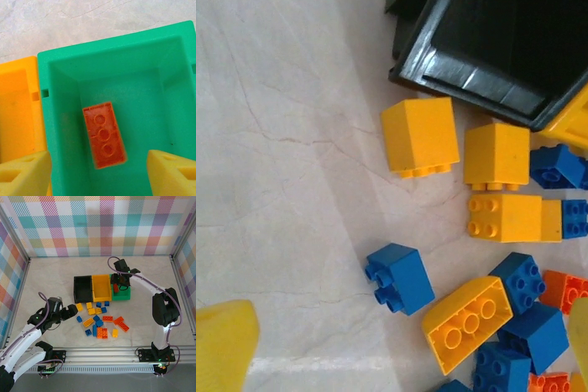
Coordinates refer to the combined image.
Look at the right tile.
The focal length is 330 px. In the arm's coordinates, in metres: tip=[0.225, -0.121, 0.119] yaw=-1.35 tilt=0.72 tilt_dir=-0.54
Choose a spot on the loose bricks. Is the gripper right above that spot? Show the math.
Loose bricks: pixel (469, 320)
Where the gripper would land: (312, 262)
Gap right in the image ≈ 0.098 m
Gap up in the image ≈ -0.043 m
Image right, in the arm's axes = (cos(yaw), sin(yaw)) = (cos(-1.35), sin(-1.35)) = (0.219, -0.976)
Image up, in the arm's axes = (-sin(yaw), cos(yaw)) = (0.976, 0.219)
Move = gap right × image right + gap up × image up = 0.098 × (0.219, -0.976) + (-0.043) × (0.976, 0.219) = (-0.021, -0.105) m
New position = tip + move = (0.225, -0.121) + (-0.021, -0.105) = (0.204, -0.226) m
Length of the move = √((-0.021)² + (-0.105)²) = 0.107 m
Lined up (within 0.02 m)? 0.107 ≥ 0.02, so no
